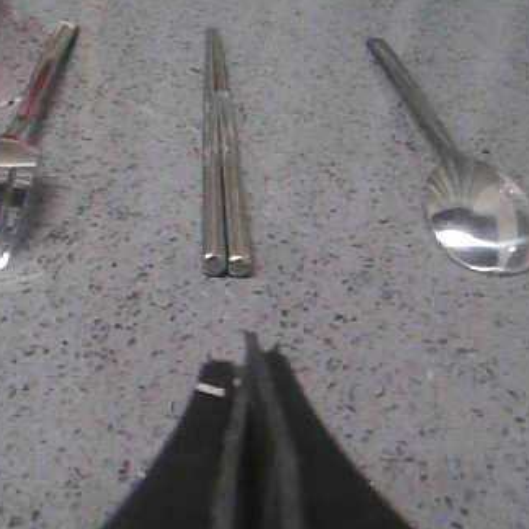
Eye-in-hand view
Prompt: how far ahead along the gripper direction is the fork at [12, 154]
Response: 14.2 centimeters.

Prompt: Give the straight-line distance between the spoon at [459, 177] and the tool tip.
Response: 19.5 centimeters.

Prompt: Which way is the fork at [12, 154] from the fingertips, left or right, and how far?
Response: 7.3 centimeters to the left.

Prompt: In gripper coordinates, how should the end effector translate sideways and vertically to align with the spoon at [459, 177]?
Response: 7.7 centimeters to the right and 2.3 centimeters down.

